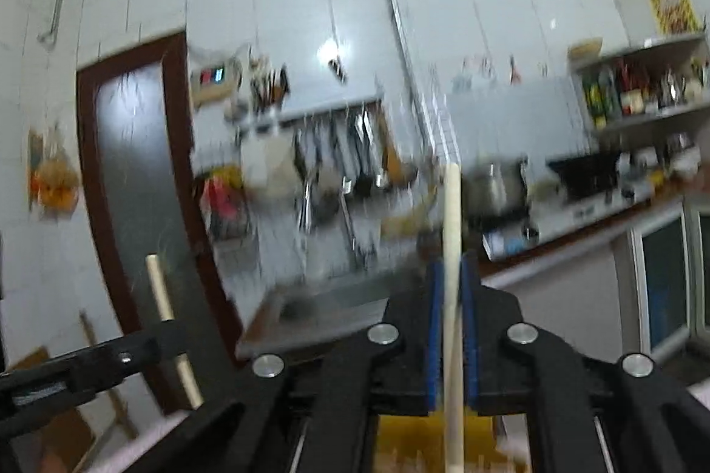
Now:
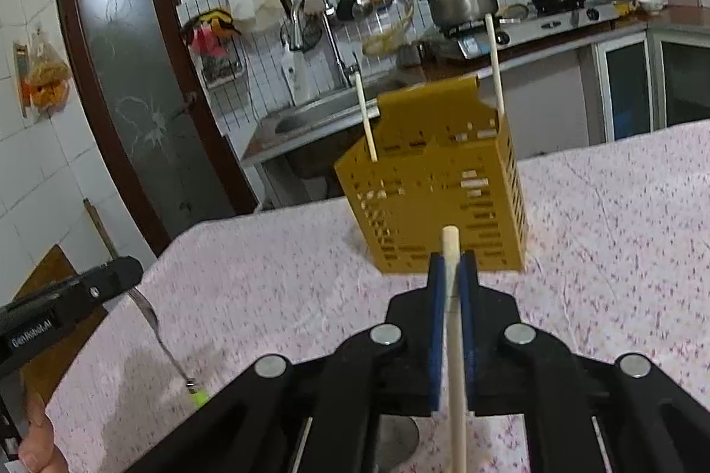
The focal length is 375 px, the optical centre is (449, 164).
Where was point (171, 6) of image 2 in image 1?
[185, 149]
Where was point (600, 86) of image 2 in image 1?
[636, 280]
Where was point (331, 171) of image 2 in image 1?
hidden
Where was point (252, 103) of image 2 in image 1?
[261, 269]
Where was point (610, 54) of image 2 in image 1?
[646, 240]
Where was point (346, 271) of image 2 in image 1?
out of view
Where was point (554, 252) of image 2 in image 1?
out of view
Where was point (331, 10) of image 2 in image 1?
[348, 184]
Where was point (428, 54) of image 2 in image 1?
hidden
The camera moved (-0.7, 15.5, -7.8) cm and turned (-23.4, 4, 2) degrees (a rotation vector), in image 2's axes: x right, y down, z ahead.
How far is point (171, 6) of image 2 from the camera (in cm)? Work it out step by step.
In image 1: (185, 149)
Lens distortion: too large to triangulate
Depth ~ 110.2 cm
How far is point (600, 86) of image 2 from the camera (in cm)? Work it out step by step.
In image 1: (636, 280)
Lens distortion: too large to triangulate
Depth ~ 127.1 cm
